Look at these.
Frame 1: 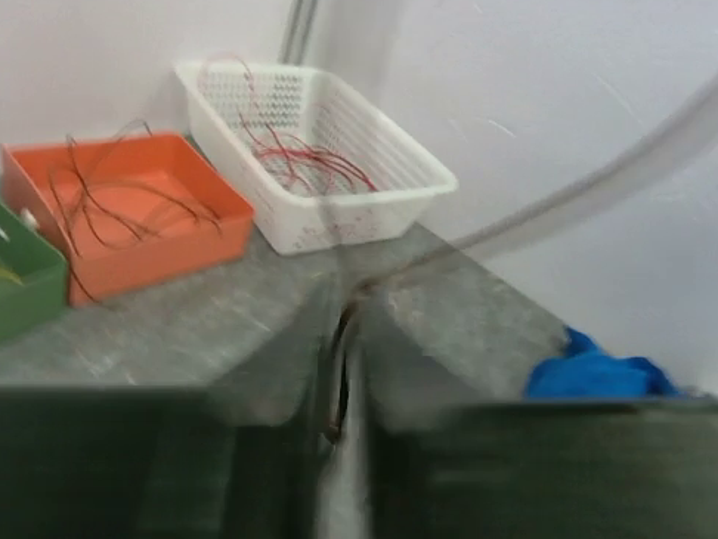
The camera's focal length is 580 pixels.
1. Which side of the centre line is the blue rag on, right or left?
right
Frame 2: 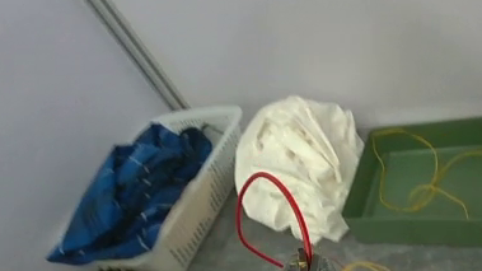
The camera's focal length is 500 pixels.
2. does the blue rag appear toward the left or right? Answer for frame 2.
left
